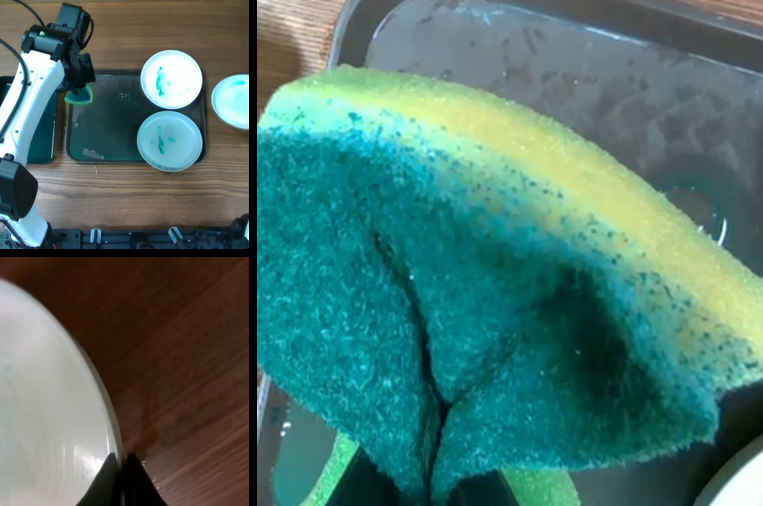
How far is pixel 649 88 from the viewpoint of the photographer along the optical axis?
0.855ft

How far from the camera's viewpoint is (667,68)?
0.260m

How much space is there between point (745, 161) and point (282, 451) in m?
0.255

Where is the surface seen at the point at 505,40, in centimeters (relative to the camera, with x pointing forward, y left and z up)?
(24.6, 0.3, 9.0)

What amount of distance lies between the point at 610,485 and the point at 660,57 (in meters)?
0.206

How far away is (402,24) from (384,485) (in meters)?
0.210

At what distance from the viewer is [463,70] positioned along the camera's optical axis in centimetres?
24.5

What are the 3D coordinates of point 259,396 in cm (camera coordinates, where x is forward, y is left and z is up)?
(25.6, 11.7, -6.7)

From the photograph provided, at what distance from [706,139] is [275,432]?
0.788 feet

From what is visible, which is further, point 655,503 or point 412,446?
point 655,503

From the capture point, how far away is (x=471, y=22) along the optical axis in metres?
0.242

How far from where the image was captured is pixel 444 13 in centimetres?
23.9

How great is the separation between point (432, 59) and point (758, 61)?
5.50 inches

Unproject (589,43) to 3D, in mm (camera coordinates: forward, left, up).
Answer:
(252, -33, 89)

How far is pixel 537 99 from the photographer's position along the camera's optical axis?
254 mm

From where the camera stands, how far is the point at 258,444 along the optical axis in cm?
26.0

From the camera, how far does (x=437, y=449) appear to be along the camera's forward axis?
73mm

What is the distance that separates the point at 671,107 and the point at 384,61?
126 mm

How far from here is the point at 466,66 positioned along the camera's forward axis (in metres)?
0.245
